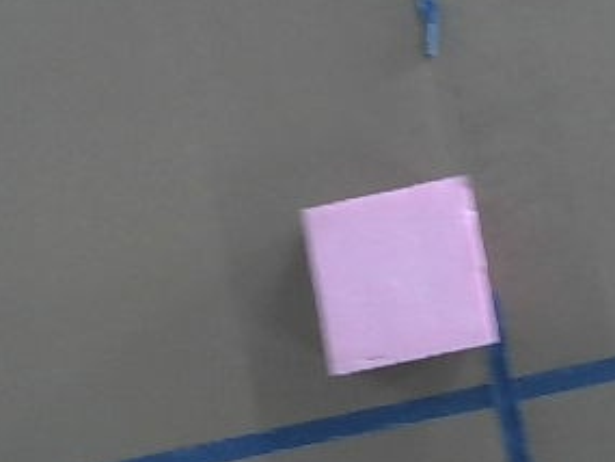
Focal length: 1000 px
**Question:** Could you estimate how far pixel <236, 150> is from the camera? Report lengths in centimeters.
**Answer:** 42.9

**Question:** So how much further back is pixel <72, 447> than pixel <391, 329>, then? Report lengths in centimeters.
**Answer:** 6.2

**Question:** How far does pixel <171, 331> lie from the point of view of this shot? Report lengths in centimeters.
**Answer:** 42.6

